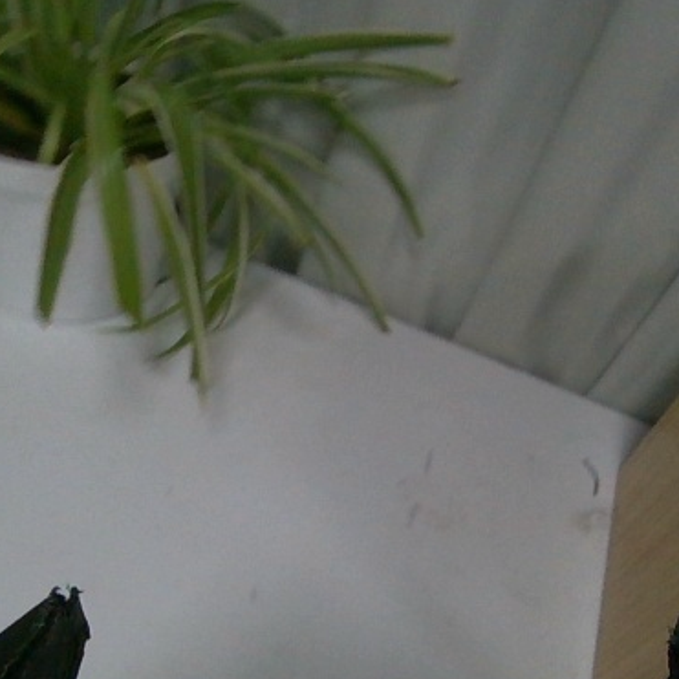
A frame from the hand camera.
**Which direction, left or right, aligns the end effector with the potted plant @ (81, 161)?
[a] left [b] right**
a

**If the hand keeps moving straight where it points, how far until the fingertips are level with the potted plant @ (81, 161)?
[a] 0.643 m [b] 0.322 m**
b

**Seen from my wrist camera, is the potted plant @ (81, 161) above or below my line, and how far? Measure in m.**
0.009 m up

